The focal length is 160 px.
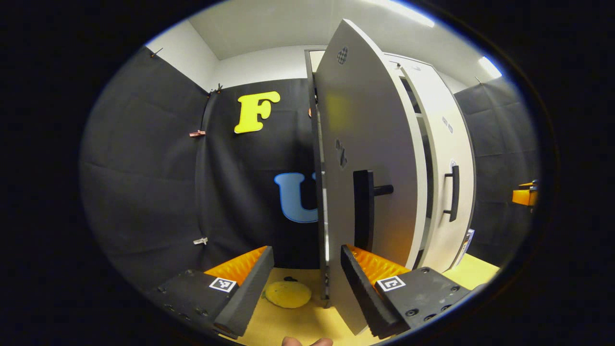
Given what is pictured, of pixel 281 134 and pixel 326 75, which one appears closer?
pixel 326 75

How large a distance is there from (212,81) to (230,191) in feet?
3.559

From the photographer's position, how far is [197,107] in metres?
0.716

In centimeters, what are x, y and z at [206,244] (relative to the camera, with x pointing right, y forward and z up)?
(-61.6, 70.5, -48.0)

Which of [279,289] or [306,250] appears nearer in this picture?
[279,289]

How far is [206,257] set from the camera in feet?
2.223

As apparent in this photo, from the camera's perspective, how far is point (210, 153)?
79.9 cm

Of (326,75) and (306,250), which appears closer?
(326,75)

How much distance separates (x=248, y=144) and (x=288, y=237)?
0.670 metres

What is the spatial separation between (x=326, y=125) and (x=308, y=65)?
0.275 metres

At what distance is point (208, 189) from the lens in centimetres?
78.6

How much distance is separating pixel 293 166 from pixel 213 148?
51.7cm

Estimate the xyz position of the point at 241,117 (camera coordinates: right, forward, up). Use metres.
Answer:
(-0.412, 0.854, 0.415)

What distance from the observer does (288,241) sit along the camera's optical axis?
0.845m

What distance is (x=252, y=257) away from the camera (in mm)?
115

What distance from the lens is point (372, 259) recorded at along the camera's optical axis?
104 mm

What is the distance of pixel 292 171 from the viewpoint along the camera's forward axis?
2.801 ft

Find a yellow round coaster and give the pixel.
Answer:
(289, 294)
